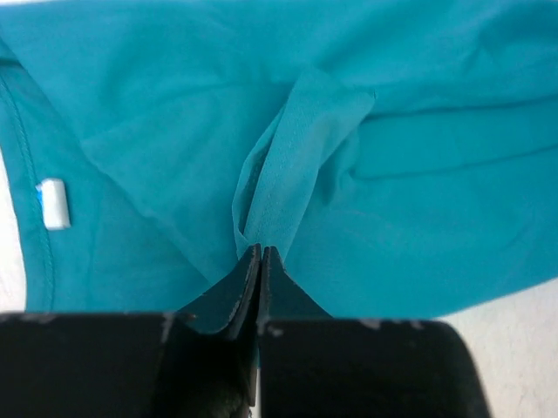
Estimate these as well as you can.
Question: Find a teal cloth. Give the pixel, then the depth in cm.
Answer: (289, 166), 19.0 cm

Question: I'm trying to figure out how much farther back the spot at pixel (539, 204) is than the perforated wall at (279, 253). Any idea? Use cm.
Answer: This photo doesn't show any perforated wall.

